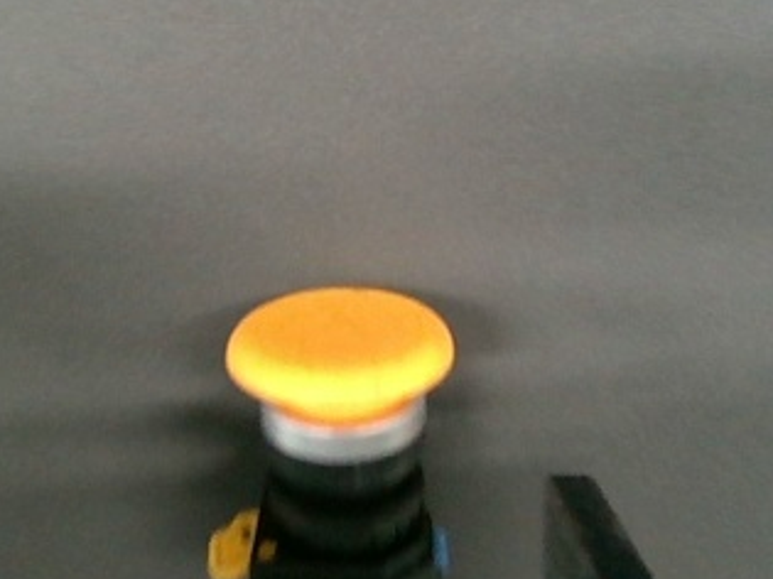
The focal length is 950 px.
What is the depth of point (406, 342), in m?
0.167
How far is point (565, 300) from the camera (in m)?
0.181
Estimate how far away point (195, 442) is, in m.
0.194
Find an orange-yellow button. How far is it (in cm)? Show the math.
Pixel: (339, 354)
Edges: (226, 356), (452, 356)
Apparent size = 452 - 226 = 226 px
Real size: about 3.9 cm
Distance = focal length * real size / apparent size = 950 * 3.9 / 226 = 16.4 cm
